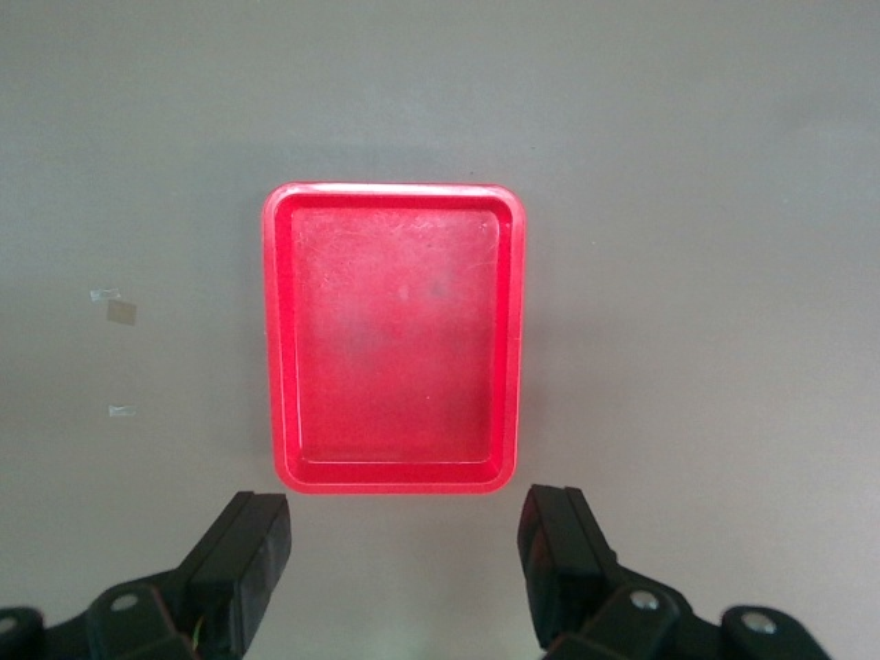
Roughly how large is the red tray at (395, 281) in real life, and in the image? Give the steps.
Real size ≈ 33.0 cm
Edges: (393, 184), (393, 492)
Size in pixels = 492 - 184 = 308 px
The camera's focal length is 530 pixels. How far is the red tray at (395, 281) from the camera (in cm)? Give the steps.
Depth = focal length · real size / size in pixels = 530 · 33.0 / 308 = 56.8 cm
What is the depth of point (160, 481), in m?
0.61
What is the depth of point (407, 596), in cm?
64.4
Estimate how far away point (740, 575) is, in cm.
65.1
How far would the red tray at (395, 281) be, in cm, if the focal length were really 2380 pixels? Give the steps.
Depth = focal length · real size / size in pixels = 2380 · 33.0 / 308 = 255.0 cm
